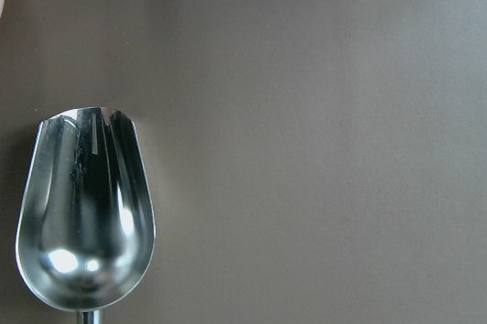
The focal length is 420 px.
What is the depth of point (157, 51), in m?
0.340
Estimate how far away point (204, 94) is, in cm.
34.3
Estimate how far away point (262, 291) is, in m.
0.349
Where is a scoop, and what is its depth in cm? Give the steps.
Location: (86, 221)
Edges: (73, 310), (107, 108)
Size in pixels = sqrt((107 - 73)^2 + (310 - 108)^2) = 205 px
True size: about 14.9 cm
Depth = focal length * true size / size in pixels = 420 * 14.9 / 205 = 30.5 cm
